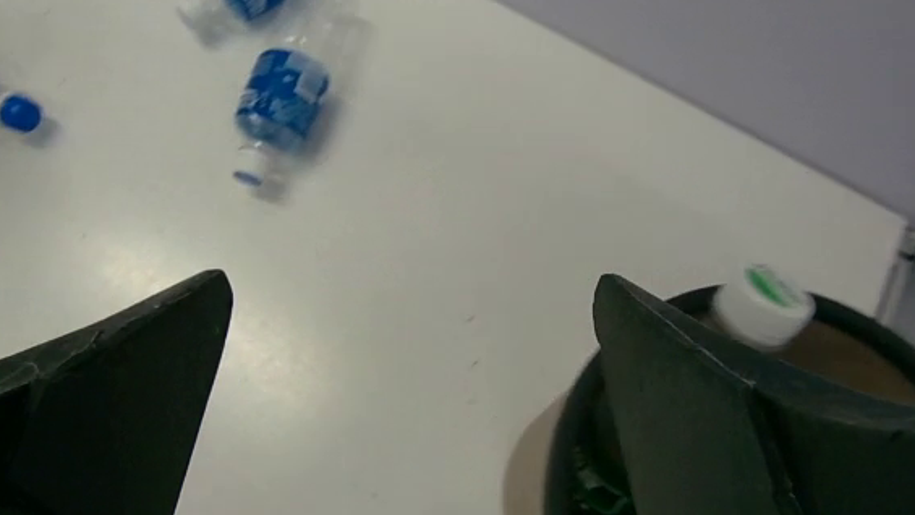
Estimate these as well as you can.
1. Which way to the green-capped bottle seen at column 761, row 303 from the tool tip, left or right? Tell me briefly.
From what I can see, right.
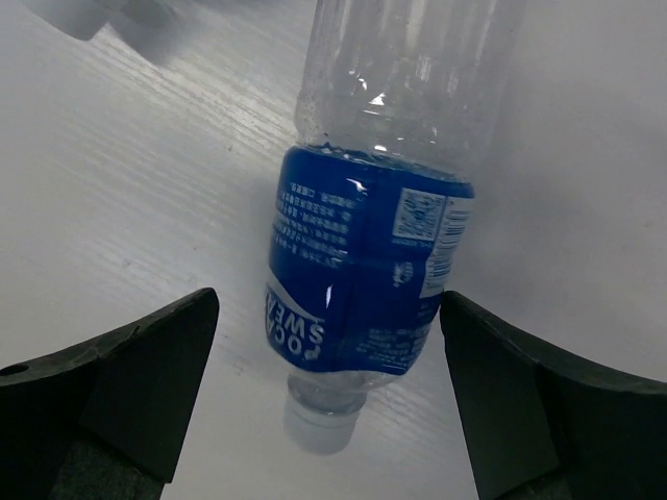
2. Which way to the blue label seen at column 365, row 266 from the tool tip, left or right? Tell me briefly.
From what I can see, right.
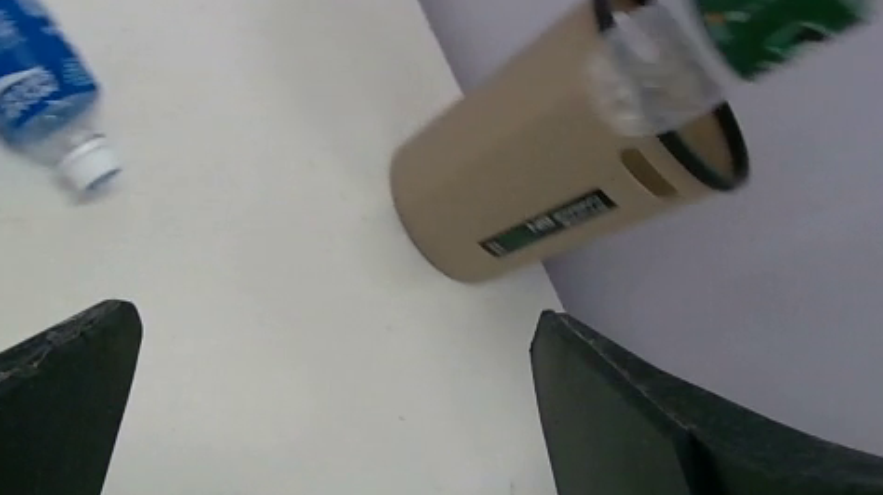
3. Which way to the bin seen at column 548, row 170 from the tool tip, left or right? Tell me briefly.
From what I can see, right.
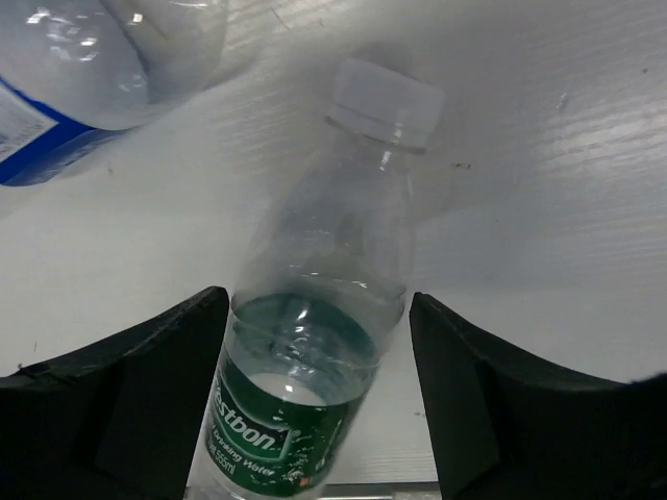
4. Which way to the blue-labelled bottle seen at column 52, row 105 from the tool tip, left or right? Tell me briefly.
From what I can see, left.
